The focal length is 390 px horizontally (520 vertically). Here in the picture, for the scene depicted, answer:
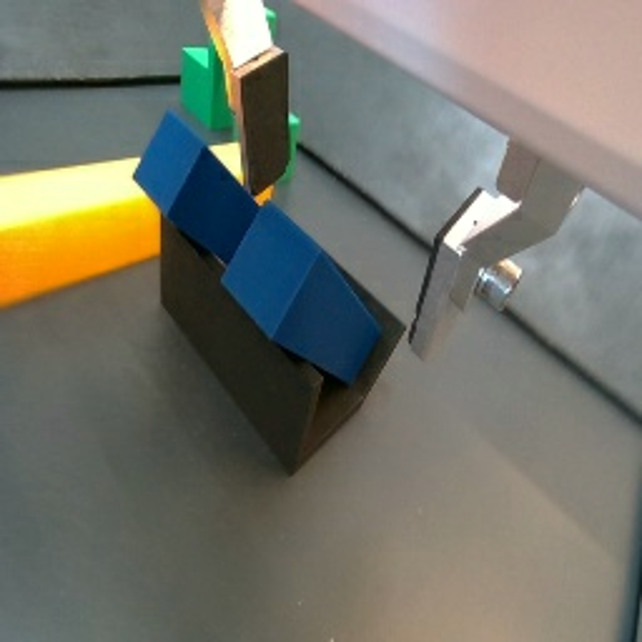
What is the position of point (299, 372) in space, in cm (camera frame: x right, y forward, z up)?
(-0.6, 16.7, -1.5)

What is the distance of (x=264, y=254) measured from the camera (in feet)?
0.482

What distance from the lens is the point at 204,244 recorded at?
194 millimetres

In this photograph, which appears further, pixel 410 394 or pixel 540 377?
pixel 540 377

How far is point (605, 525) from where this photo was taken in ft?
0.729

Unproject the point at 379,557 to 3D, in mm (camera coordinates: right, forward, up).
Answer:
(30, 178, -80)

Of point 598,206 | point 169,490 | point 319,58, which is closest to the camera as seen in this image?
point 169,490

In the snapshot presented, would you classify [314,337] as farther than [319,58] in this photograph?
No

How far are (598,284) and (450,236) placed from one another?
0.280 m

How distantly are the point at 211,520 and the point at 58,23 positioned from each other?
16.46 inches

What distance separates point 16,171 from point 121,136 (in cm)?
9.8

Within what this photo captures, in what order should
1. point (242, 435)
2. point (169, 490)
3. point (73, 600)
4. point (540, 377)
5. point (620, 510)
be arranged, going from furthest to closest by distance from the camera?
1. point (540, 377)
2. point (620, 510)
3. point (242, 435)
4. point (169, 490)
5. point (73, 600)

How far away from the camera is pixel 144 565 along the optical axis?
15.3 cm

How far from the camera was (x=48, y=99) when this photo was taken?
1.230 feet

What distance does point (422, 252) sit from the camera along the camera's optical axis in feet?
1.211

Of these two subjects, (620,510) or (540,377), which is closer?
(620,510)

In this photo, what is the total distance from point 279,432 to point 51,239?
14.9 cm

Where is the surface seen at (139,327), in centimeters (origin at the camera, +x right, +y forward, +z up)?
(-10.1, 22.6, -0.1)

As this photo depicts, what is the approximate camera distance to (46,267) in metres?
0.218

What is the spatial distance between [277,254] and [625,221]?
0.320m

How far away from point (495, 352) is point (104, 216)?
0.915 ft

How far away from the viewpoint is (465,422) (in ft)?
0.806

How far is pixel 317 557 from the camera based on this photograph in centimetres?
17.1
